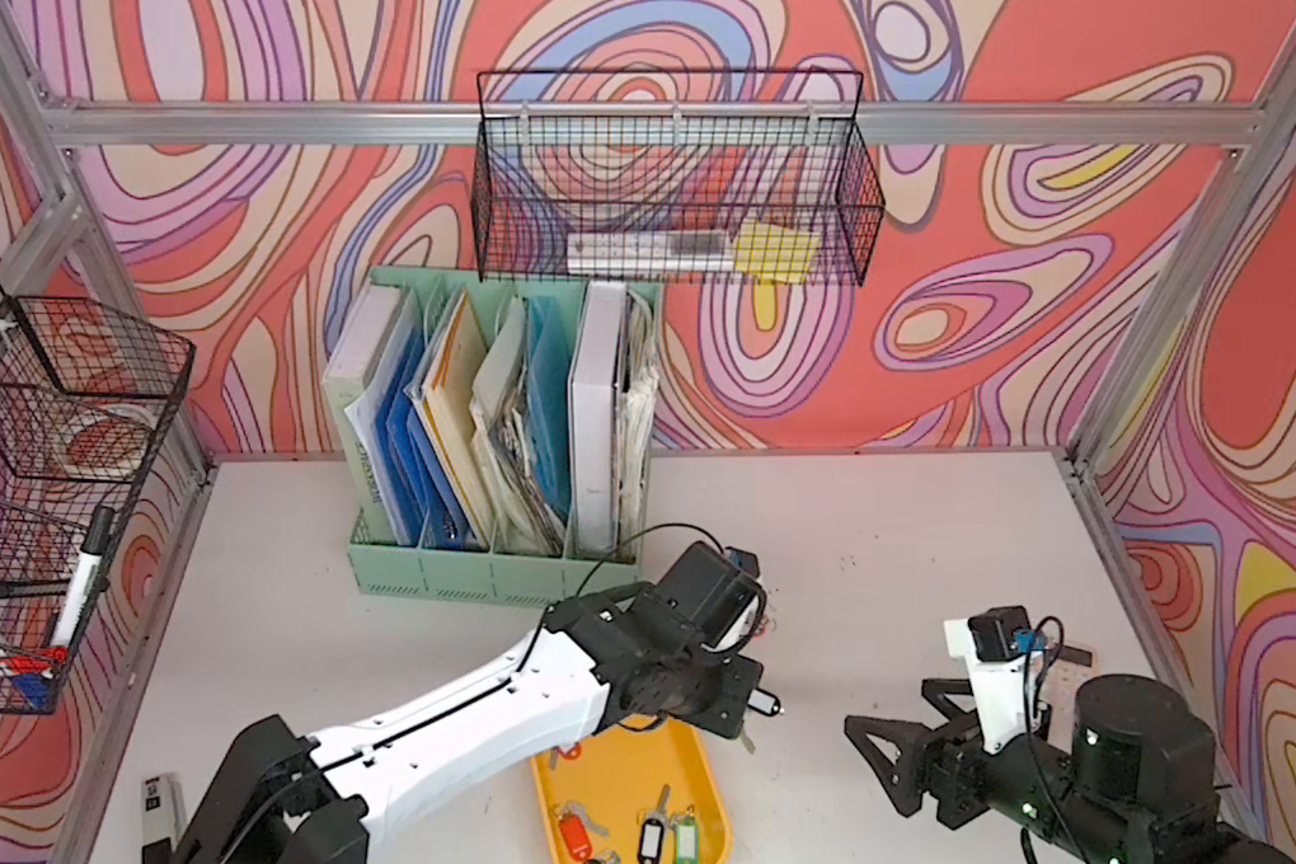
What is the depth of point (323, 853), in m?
0.44
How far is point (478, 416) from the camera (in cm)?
94.1
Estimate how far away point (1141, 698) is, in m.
0.54
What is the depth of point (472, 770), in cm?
51.8
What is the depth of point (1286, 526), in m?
0.90
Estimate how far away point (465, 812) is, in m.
0.93
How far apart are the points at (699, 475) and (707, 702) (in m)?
0.54
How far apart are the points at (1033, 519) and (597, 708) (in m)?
0.82
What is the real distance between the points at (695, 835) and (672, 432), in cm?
55.5
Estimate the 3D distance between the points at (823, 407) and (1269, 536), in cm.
50.4
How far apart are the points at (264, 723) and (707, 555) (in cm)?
31.0
